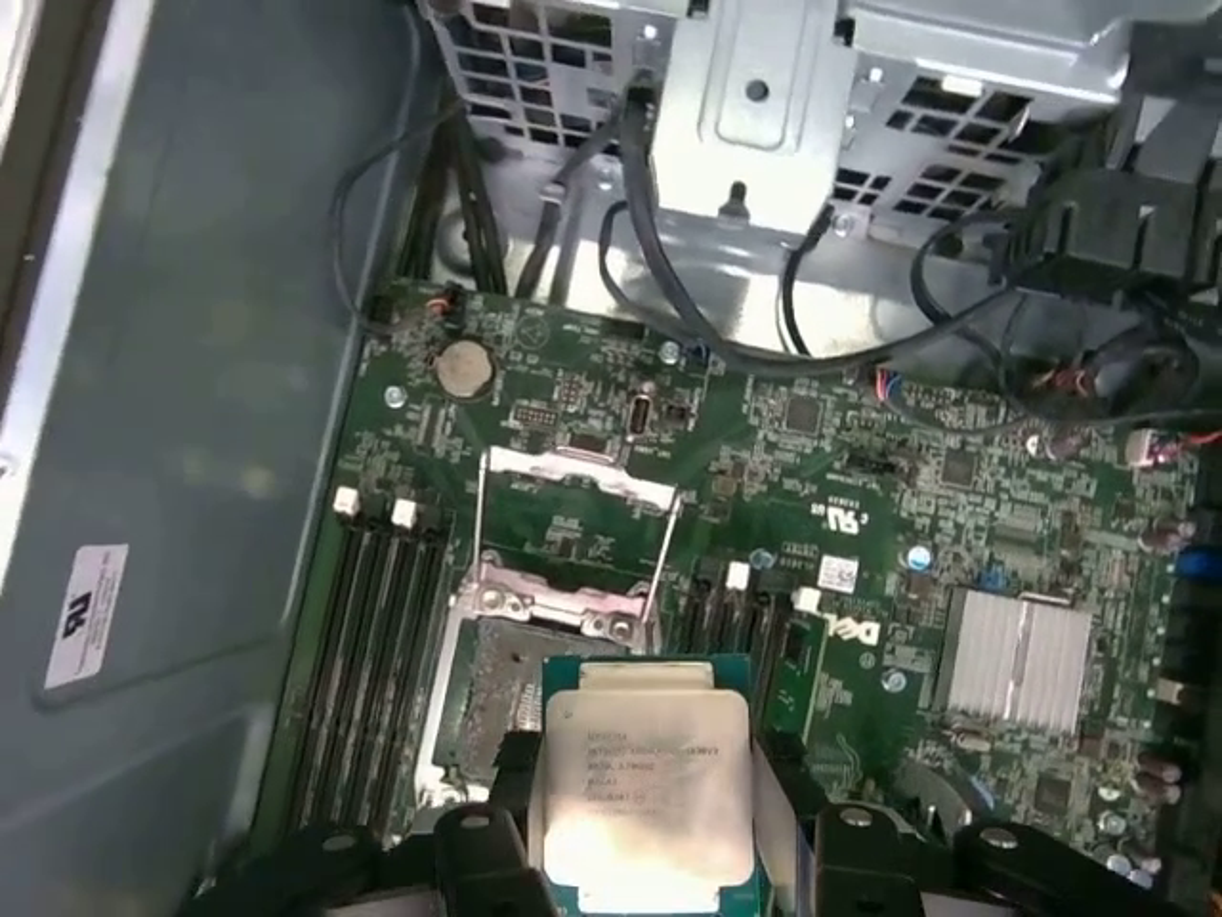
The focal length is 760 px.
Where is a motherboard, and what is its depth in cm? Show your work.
Pixel: (871, 526)
Edges: (309, 563), (1165, 608)
Size in pixels = √((1165 - 309)² + (608 - 563)²) = 857 px
Physical size ≈ 30.4 cm
Depth = focal length · physical size / size in pixels = 760 · 30.4 / 857 = 27.0 cm
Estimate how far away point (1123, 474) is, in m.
0.269
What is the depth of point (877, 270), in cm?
29.0
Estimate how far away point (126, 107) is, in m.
0.131
